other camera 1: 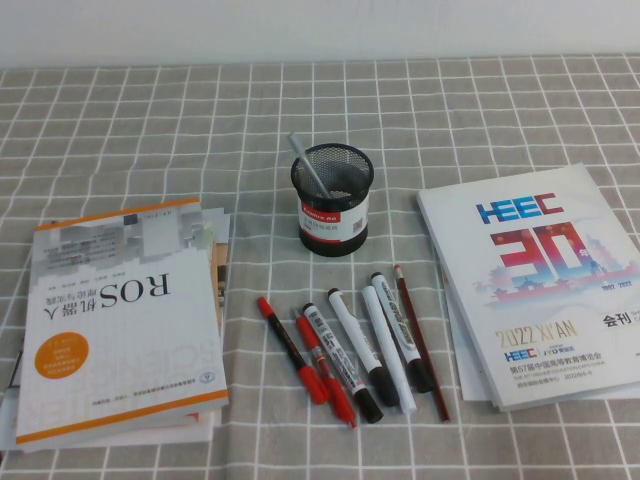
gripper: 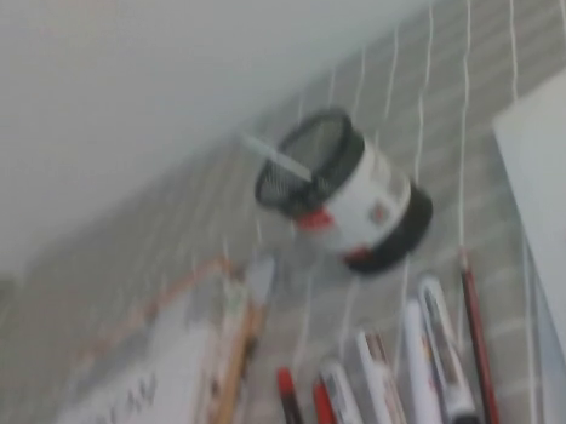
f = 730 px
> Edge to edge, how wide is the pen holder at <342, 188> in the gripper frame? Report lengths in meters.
0.08 meters
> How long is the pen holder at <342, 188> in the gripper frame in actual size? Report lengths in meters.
0.12 meters
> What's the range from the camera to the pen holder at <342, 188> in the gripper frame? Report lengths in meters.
0.49 meters
